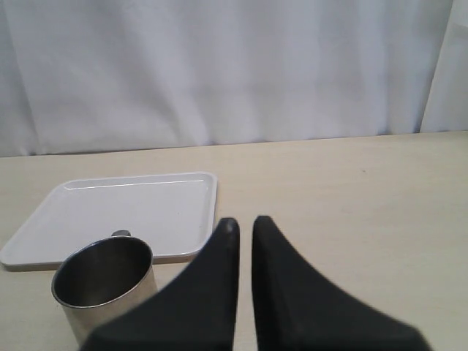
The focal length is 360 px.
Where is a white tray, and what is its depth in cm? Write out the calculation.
Location: (166, 210)
Endpoints: (21, 226), (213, 214)
Apparent span = √((213 − 21)² + (226 − 214)²) = 192 px
Actual span ≈ 27.5 cm
Depth = focal length × actual span / apparent span = 360 × 27.5 / 192 = 51.6 cm
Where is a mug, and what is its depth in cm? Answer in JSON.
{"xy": [106, 278], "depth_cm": 35.8}
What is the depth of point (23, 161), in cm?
73.6
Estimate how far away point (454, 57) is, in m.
0.643
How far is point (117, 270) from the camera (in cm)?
36.1
